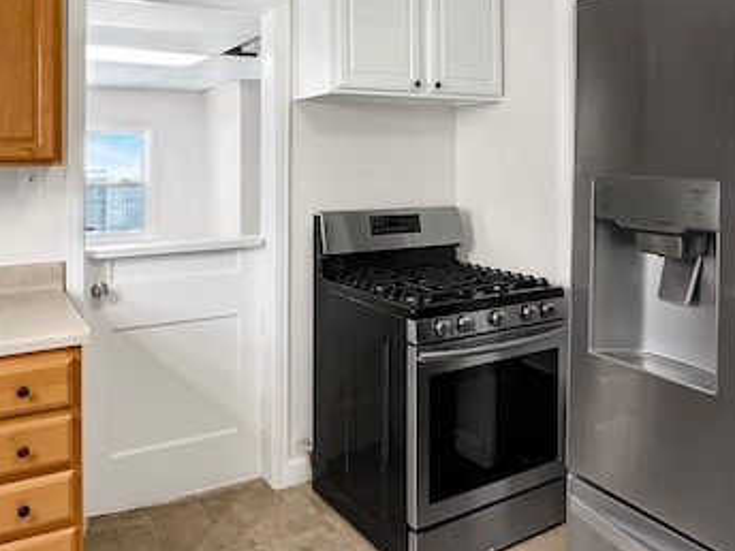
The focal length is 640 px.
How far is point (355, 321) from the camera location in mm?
2565

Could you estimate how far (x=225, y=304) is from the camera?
2.77 m

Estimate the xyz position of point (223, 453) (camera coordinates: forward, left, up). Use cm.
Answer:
(287, 64, -76)

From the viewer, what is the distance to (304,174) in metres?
2.75

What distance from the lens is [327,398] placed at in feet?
9.22

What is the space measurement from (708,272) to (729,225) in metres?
0.20

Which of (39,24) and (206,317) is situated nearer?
(39,24)

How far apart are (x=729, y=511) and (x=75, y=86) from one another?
2164 millimetres

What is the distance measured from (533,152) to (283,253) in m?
1.14

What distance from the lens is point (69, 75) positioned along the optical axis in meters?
2.11

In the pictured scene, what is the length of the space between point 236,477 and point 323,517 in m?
0.45

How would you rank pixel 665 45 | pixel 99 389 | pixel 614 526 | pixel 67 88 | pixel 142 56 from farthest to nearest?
pixel 142 56, pixel 99 389, pixel 67 88, pixel 614 526, pixel 665 45

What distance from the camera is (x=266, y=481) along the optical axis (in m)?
2.96

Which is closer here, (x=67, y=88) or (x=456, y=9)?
(x=67, y=88)

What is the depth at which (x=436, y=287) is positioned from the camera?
2542mm

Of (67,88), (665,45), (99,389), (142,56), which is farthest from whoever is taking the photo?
(142,56)

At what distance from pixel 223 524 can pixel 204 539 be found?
0.12m

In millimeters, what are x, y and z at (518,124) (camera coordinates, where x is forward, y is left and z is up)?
(2870, -642, 669)

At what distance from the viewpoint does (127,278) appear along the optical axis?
98.3 inches

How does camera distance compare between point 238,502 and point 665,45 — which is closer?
point 665,45

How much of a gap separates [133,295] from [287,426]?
889mm

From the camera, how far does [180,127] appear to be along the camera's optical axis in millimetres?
6307

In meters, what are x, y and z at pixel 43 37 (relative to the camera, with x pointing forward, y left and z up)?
(1.75, 0.98, 0.72)
